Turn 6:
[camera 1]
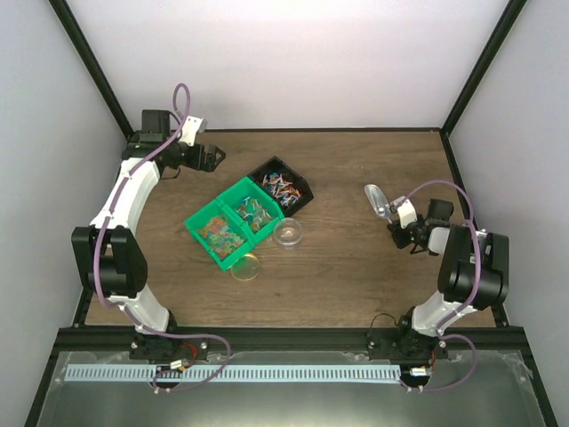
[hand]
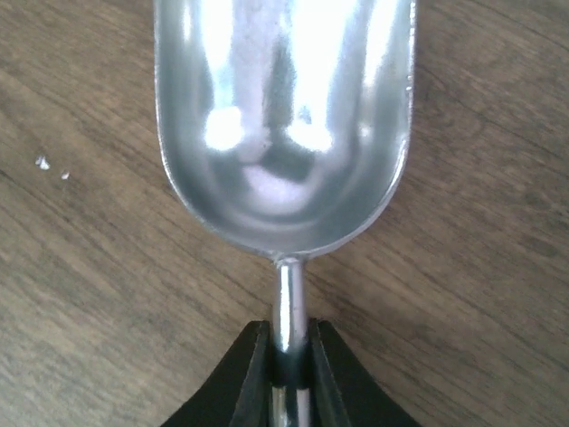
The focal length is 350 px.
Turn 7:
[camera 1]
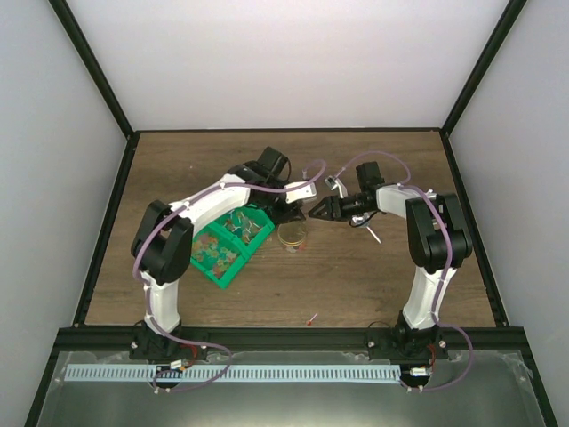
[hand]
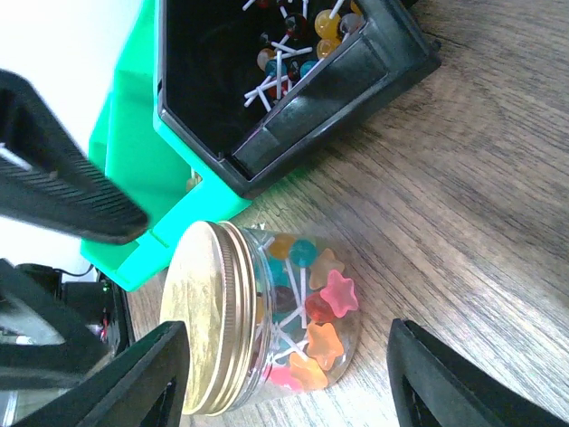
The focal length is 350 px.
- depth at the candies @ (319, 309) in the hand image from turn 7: 0.15 m
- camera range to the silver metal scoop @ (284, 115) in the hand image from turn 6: 0.11 m
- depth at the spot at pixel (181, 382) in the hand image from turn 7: 0.09 m
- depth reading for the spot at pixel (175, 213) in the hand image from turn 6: 0.11 m
